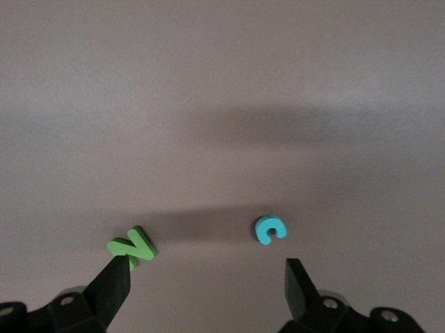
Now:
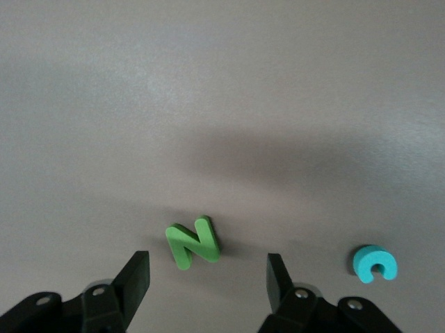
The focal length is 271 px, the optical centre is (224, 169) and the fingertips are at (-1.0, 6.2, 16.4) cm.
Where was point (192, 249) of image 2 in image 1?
[132, 253]
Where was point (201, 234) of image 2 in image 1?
[135, 240]
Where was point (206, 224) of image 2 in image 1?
[137, 232]
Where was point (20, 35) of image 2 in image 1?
out of view
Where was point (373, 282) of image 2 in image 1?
[271, 242]
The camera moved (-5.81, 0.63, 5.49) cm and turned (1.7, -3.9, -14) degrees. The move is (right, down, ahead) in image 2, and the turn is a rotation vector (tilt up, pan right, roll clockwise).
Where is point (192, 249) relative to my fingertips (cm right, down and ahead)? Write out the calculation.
In image 1: (132, 253)
Lens distortion: small
Corrected for the turn = (132, 253) rotated by (-1.7, 3.9, 14) degrees = (133, 238)
Disparity in x = 133 - 192 = -59 px
Pixels from centre = 133 - 224 = -91 px
Depth = (focal length · move right - pixels from centre · move ahead) / disparity = (271 · (-5.81) - (-91) · 5.49) / (-59) = (-1574.51 - (-499.59)) / (-59) = -1074.92 / (-59) = 18.2 cm
Right of the camera = (x - centre x) · depth / focal length = (192 - 224) · 18.2 / 271 = -2.1 cm
Down from the camera = (y - centre y) · depth / focal length = (249 - 169) · 18.2 / 271 = 5.4 cm
Offset = (right, down, depth) - fingertips = (-2.1, 5.4, 18.2) - (-1.0, 6.2, 16.4) = (-1.1, -0.8, 1.8) cm
If I closed now, would that point be between the fingertips? no
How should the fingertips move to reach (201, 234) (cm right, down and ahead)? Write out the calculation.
In image 1: (135, 240)
Lens distortion: small
Corrected for the turn = (135, 240) rotated by (-1.7, 3.9, 14) degrees = (139, 226)
Disparity in x = 139 - 201 = -62 px
Pixels from centre = 139 - 224 = -85 px
Depth = (focal length · move right - pixels from centre · move ahead) / disparity = (271 · (-5.81) - (-85) · 5.49) / (-62) = (-1574.51 - (-466.65)) / (-62) = -1107.86 / (-62) = 17.9 cm
Right of the camera = (x - centre x) · depth / focal length = (201 - 224) · 17.9 / 271 = -1.5 cm
Down from the camera = (y - centre y) · depth / focal length = (234 - 169) · 17.9 / 271 = 4.3 cm
Offset = (right, down, depth) - fingertips = (-1.5, 4.3, 17.9) - (-1.0, 6.2, 16.4) = (-0.5, -1.9, 1.5) cm
If I closed now, would that point be between the fingertips? no
